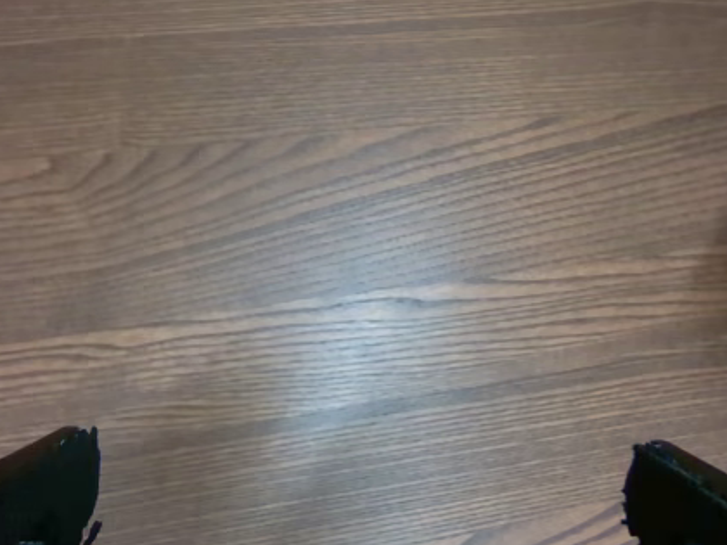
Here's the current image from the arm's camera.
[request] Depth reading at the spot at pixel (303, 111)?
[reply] The spot at pixel (303, 111) sits about 41.0 centimetres away.
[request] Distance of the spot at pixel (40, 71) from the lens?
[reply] That's 38.9 centimetres.
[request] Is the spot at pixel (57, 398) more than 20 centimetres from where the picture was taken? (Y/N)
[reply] Y
